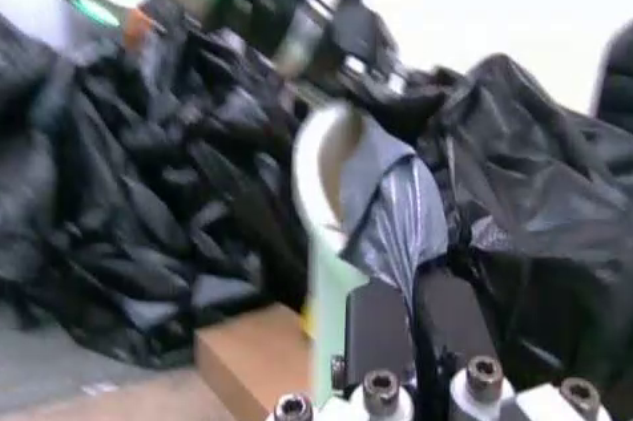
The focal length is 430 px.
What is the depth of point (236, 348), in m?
0.699
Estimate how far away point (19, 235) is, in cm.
69.9
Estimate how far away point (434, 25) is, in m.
0.636
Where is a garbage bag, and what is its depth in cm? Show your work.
Location: (174, 237)
Endpoints: (57, 183), (291, 200)
Span in pixels = sqrt((291 - 57)^2 + (200 - 183)^2) = 235 px
Real span: about 41.4 cm
Distance = focal length * real span / span in pixels = 430 * 41.4 / 235 = 75.8 cm
